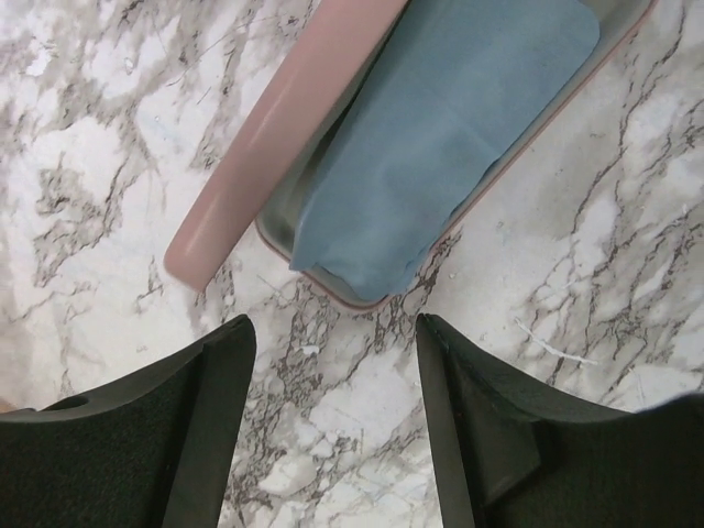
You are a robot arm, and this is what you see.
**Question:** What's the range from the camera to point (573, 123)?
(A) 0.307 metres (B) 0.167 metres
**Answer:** B

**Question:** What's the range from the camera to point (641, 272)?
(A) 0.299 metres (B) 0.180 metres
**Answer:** B

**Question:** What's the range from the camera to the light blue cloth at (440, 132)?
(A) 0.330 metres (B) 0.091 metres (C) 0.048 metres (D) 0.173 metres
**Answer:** D

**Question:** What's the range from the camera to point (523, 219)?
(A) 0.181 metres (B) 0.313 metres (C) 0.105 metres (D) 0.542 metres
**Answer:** A

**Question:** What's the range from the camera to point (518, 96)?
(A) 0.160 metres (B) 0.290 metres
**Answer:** A

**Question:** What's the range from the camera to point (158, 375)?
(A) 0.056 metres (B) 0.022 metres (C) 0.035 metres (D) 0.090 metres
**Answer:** D

